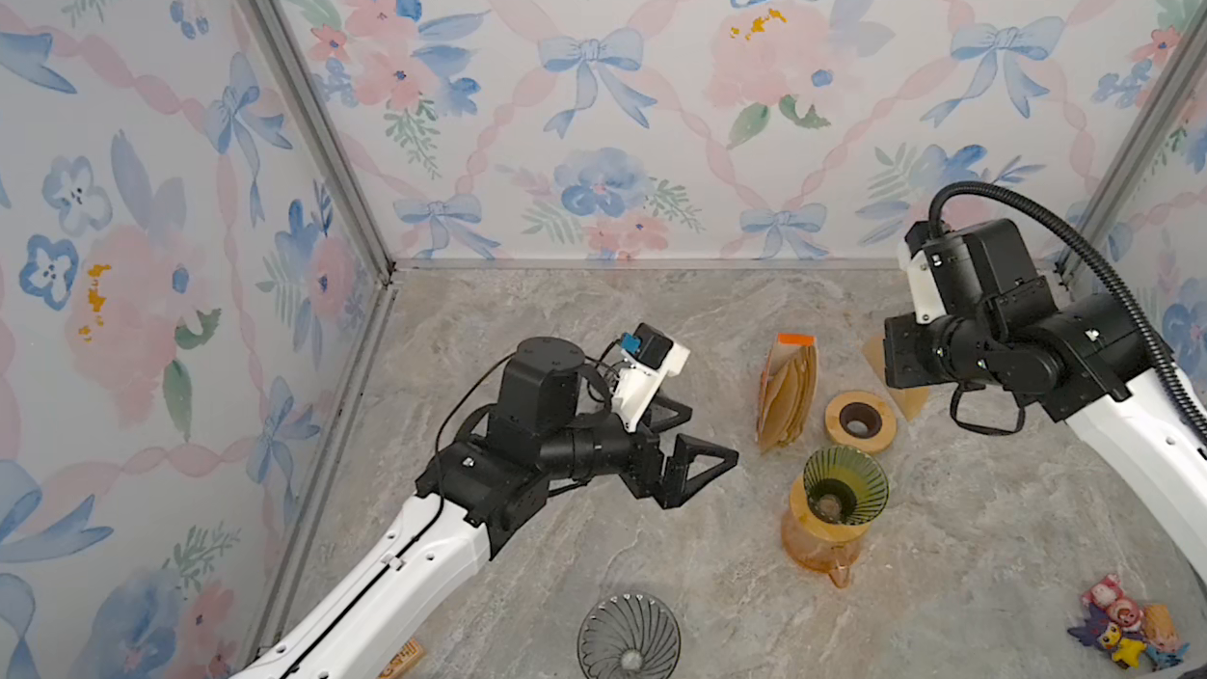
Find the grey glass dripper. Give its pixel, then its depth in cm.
(626, 637), 81.8 cm
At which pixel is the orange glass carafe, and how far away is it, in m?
(838, 556), 0.919 m
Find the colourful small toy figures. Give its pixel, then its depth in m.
(1114, 622), 0.838 m
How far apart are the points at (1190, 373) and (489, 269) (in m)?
1.082
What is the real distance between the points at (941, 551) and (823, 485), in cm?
19.3
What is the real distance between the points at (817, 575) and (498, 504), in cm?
50.2
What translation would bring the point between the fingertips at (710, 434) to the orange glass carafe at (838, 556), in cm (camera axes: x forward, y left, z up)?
19.4, -17.0, -18.2
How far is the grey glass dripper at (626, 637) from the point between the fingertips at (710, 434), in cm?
27.6
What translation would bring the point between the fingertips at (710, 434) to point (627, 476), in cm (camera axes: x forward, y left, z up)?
-5.8, 8.0, -3.2
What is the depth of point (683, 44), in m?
0.992
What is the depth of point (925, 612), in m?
0.874
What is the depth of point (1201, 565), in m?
0.452
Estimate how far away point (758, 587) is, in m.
0.891
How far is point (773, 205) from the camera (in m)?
1.202
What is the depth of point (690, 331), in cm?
115.8
